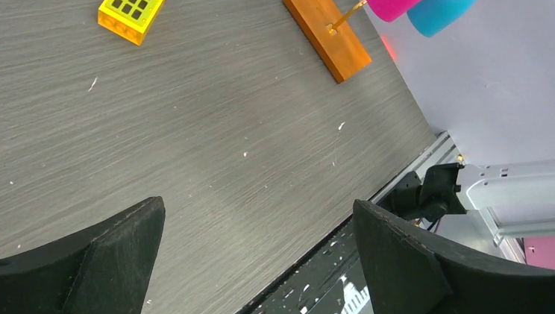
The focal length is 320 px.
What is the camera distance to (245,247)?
0.479m

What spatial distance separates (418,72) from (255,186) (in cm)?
57.2

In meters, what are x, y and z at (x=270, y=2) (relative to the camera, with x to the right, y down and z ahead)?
(-0.015, -0.313, 0.656)

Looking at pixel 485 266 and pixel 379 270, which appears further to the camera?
pixel 379 270

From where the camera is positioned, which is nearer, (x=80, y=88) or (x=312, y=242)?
(x=80, y=88)

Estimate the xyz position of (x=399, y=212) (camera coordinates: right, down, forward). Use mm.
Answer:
(239, 110, 643)

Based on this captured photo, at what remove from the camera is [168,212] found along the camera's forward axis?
0.434 meters

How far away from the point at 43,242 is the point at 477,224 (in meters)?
0.889

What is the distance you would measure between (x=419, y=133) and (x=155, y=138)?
2.037ft

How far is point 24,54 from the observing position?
1.299 ft

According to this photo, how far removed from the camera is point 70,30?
0.434m

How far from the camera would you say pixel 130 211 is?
11.7 cm

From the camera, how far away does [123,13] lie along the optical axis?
17.60 inches

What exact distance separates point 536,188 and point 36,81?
0.694 m

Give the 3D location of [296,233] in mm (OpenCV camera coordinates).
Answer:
(31, 127, 532)

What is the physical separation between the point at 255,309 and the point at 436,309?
1.405 ft

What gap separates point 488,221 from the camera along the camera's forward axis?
2.734 ft

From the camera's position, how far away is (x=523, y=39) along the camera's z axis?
2.206 feet

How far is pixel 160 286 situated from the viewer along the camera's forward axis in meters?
0.402

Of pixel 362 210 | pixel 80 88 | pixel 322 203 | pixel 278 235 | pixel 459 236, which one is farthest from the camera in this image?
pixel 459 236

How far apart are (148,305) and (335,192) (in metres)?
0.361

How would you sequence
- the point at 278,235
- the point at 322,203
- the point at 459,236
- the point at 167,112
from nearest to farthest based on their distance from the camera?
the point at 167,112 → the point at 278,235 → the point at 322,203 → the point at 459,236
